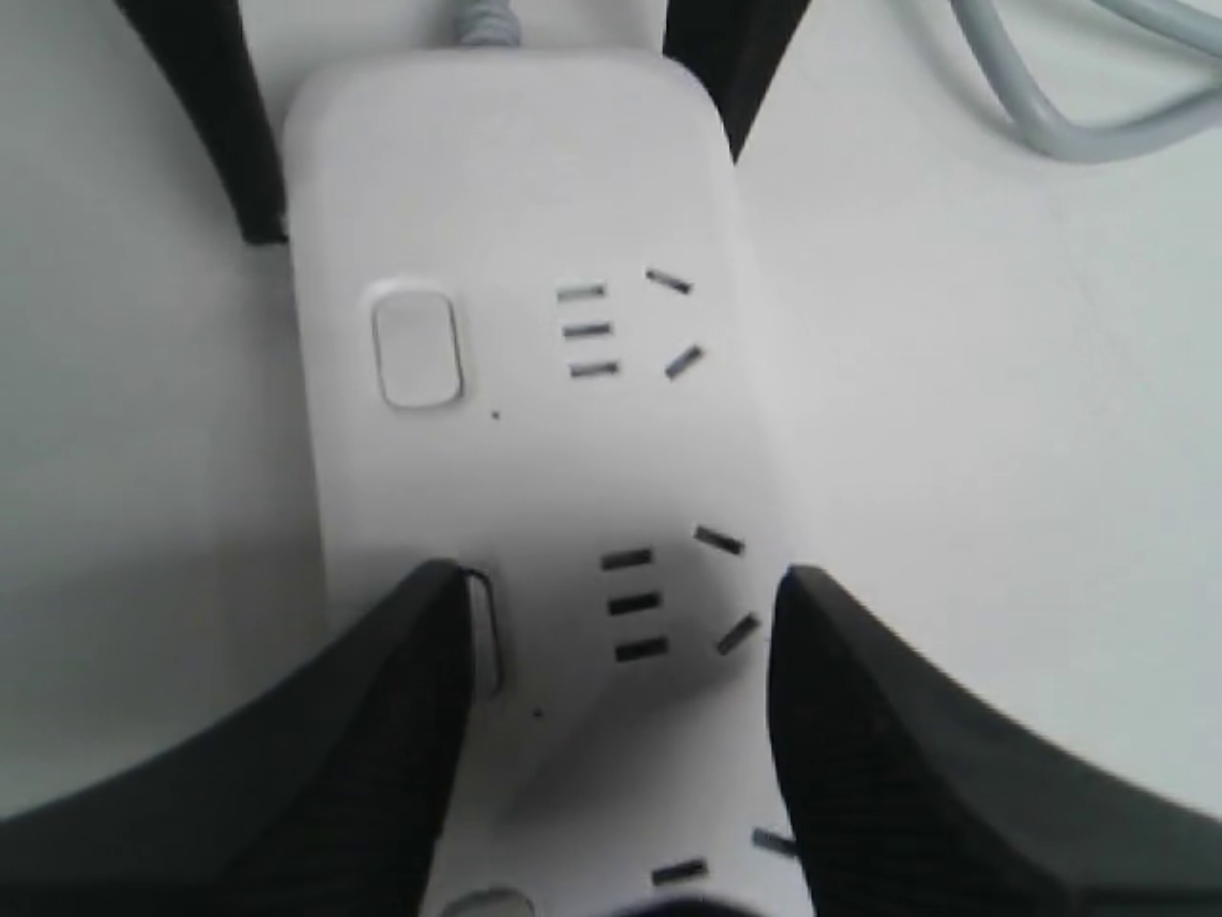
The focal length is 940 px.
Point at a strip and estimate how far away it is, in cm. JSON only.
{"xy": [518, 191], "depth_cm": 14.0}
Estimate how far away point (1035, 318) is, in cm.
18.8
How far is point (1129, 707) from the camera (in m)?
0.174
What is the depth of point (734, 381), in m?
0.141
